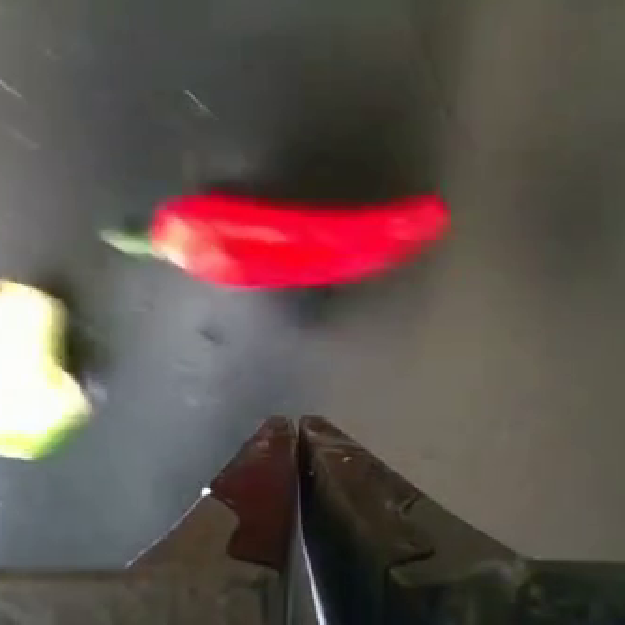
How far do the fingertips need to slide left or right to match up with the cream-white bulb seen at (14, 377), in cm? Around 6.1 centimetres left.
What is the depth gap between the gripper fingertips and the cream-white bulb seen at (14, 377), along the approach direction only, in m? Something like 0.025 metres.
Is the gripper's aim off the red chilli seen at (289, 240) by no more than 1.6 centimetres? Nope.
